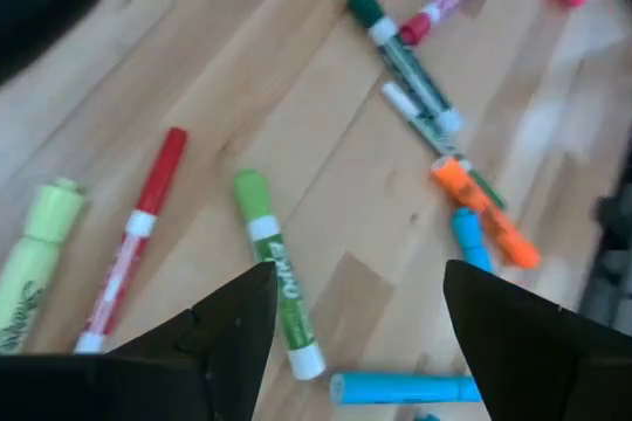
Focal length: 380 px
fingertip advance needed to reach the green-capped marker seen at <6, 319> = 3.1 centimetres.
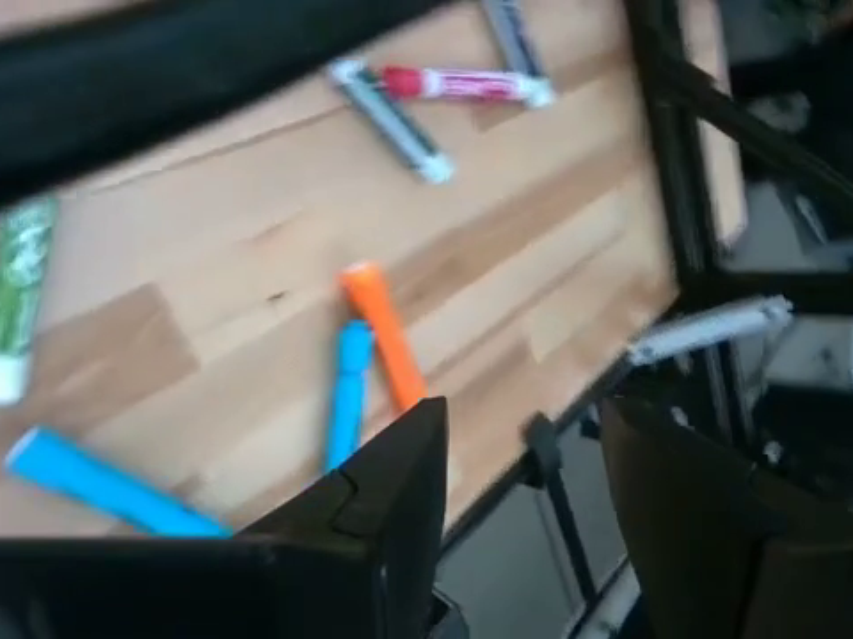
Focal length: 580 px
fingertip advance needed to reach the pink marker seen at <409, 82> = 26.0 centimetres.
